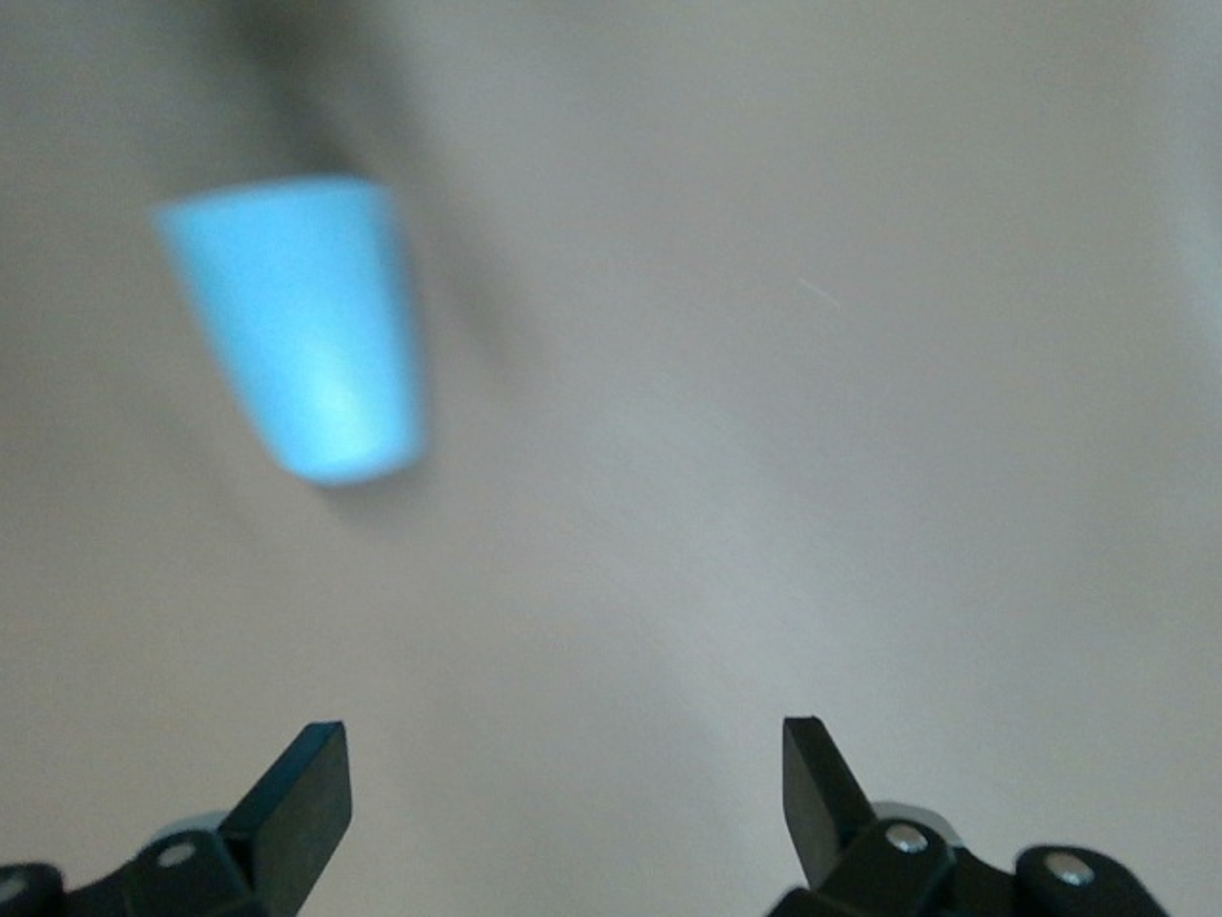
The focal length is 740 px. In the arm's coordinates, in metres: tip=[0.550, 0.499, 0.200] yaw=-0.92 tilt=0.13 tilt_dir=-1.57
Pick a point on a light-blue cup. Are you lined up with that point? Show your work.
Light-blue cup: at (291, 266)
Spot straight below the gripper: (546, 508)
Error right in the picture ≈ -0.085 m
Error up in the picture ≈ 0.109 m
Picture right, in the arm's axes = (cos(yaw), sin(yaw)) = (cos(-0.92), sin(-0.92)) = (0.606, -0.796)
Picture up, in the arm's axes = (-sin(yaw), cos(yaw)) = (0.796, 0.606)
Move = error right × picture right + error up × picture up = -0.085 × (0.606, -0.796) + 0.109 × (0.796, 0.606) = (0.035, 0.134) m
Goal = tip + move = (0.550, 0.499) + (0.035, 0.134) = (0.585, 0.633) m
Distance to move = √(0.035² + 0.134²) = 0.138 m
Lined up (within 0.02 m)? 0.138 ≥ 0.02, so no
